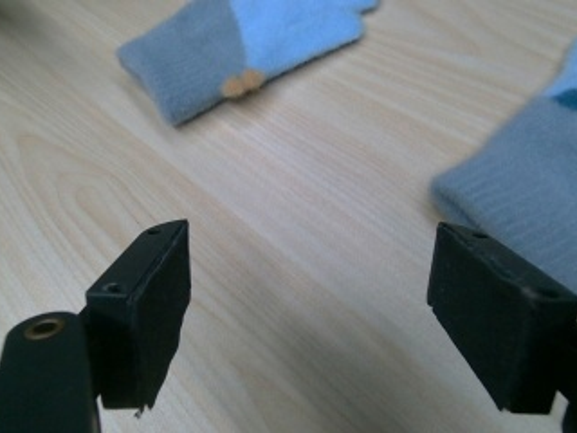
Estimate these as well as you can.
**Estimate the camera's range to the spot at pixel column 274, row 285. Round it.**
14 centimetres.

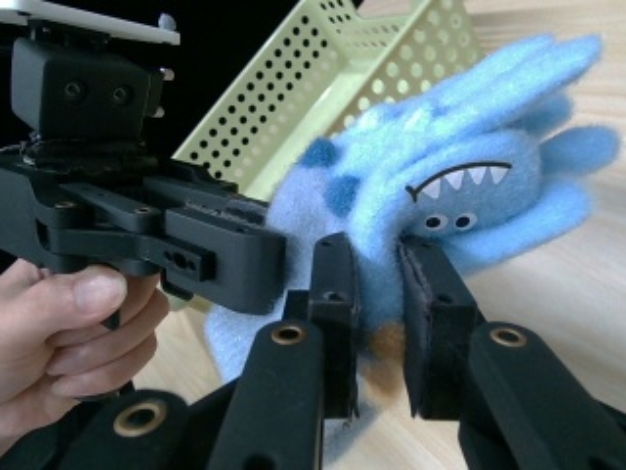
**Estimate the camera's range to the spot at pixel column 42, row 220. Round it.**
13 centimetres.

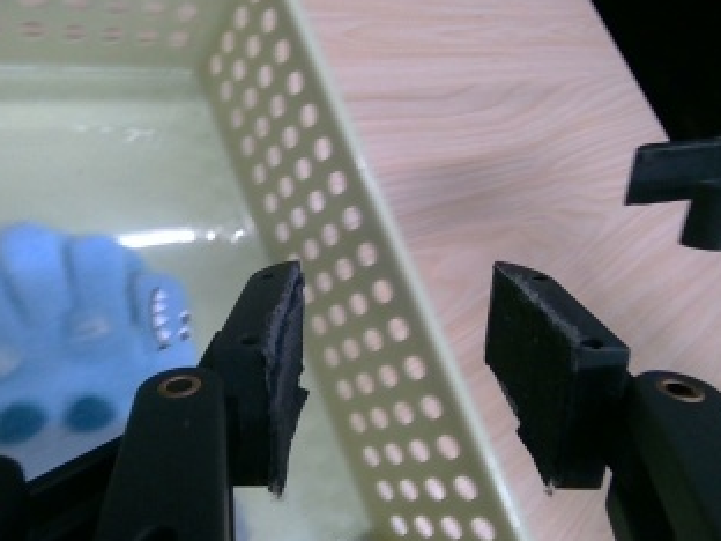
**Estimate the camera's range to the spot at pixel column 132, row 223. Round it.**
22 centimetres.

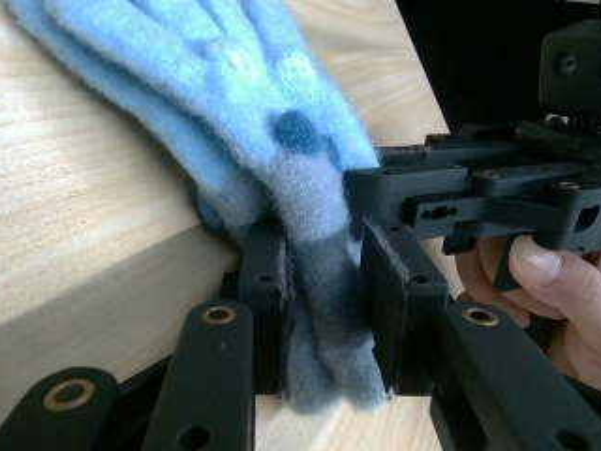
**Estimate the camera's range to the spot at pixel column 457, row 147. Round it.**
16 centimetres.

